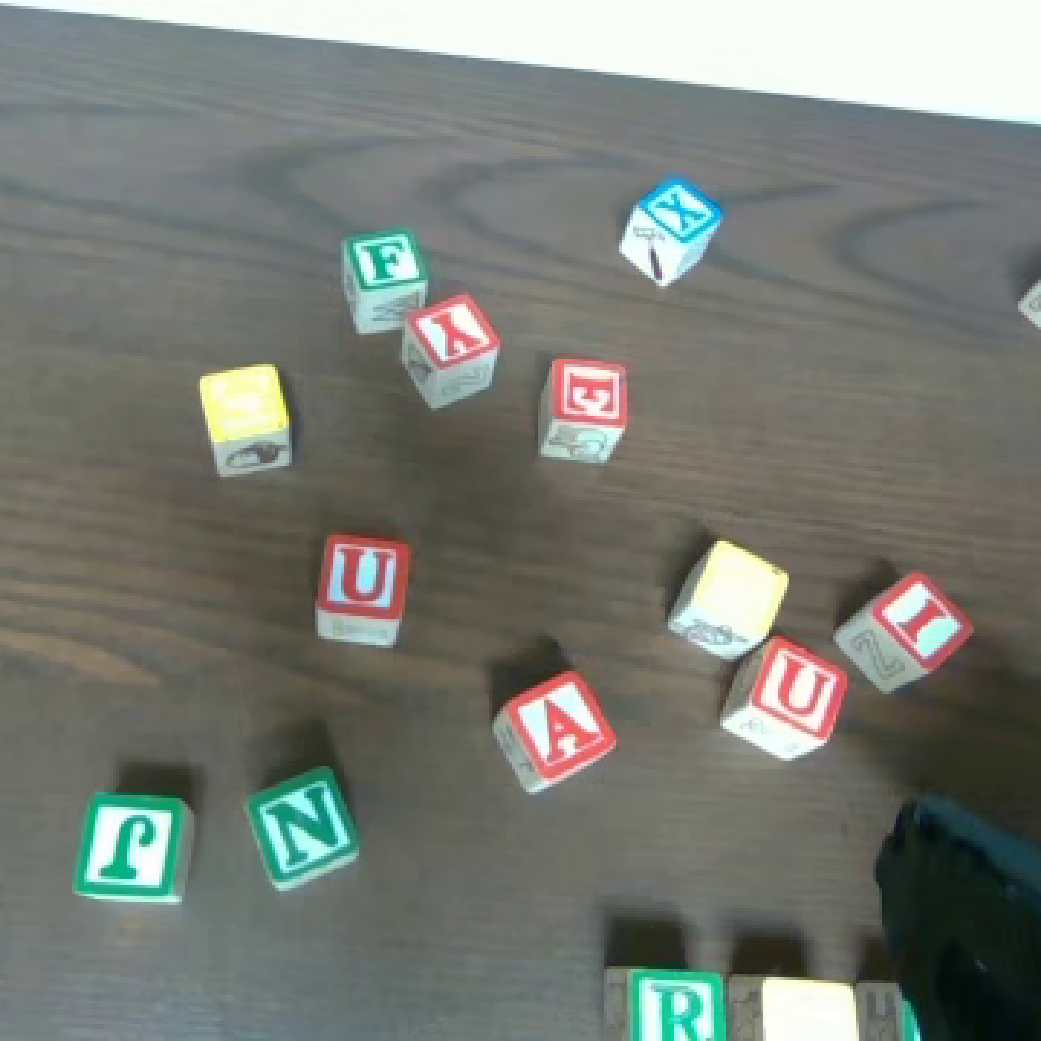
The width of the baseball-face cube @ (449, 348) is 38 mm.
